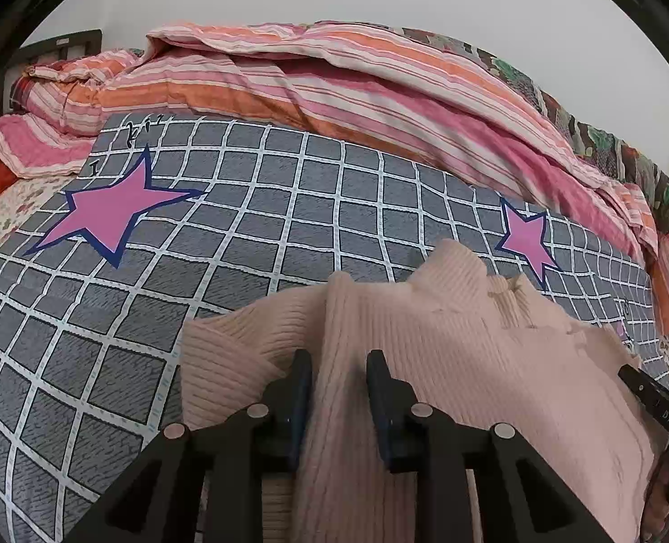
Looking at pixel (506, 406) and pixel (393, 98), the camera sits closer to pixel (506, 406).
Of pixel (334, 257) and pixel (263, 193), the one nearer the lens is pixel (334, 257).
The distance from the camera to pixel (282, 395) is 8.3 centimeters.
